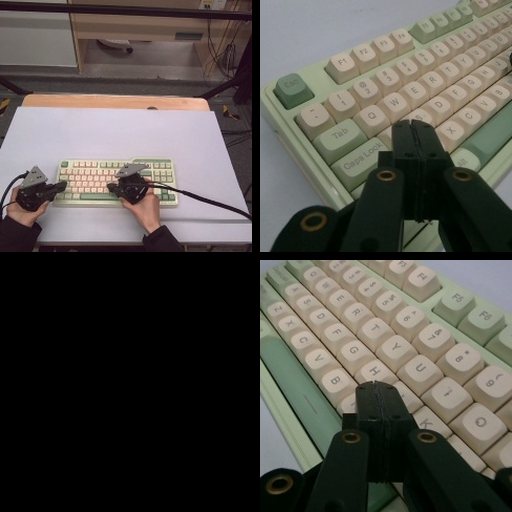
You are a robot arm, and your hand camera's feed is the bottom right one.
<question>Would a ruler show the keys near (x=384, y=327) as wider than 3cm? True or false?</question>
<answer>False.</answer>
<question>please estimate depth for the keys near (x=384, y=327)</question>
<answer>The depth is 13.5cm.</answer>
